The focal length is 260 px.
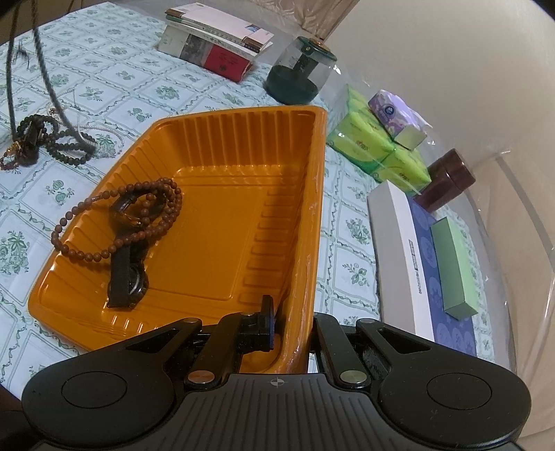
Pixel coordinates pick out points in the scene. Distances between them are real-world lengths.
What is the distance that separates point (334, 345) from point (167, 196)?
0.225 meters

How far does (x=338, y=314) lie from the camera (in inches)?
12.26

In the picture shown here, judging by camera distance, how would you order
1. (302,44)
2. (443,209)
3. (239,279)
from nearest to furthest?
(239,279) → (302,44) → (443,209)

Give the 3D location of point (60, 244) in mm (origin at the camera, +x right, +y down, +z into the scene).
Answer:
(-168, 3, 150)

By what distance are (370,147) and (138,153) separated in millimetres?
440

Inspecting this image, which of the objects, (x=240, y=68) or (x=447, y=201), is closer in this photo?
(x=240, y=68)

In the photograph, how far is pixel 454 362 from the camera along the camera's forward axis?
5.2 centimetres

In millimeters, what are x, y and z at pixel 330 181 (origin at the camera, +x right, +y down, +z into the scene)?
(93, -101, 435)

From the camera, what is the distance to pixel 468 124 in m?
1.102

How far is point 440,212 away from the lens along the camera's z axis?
715 millimetres

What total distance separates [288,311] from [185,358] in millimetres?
47

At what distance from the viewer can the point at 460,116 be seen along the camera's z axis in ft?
3.566

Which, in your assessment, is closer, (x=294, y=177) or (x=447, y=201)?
(x=294, y=177)

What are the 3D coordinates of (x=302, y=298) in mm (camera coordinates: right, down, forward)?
(11, 24, 105)

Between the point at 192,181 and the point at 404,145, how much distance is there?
483 millimetres

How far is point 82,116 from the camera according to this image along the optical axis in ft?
0.836

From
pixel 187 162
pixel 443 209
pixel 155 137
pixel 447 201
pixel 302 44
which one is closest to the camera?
pixel 155 137

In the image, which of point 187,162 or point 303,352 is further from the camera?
point 187,162

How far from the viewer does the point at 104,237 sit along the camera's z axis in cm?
19.8

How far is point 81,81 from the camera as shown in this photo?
0.904 ft

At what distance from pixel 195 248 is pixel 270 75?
1.560ft

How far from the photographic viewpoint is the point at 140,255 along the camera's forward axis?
206mm

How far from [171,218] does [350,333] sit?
0.670 feet
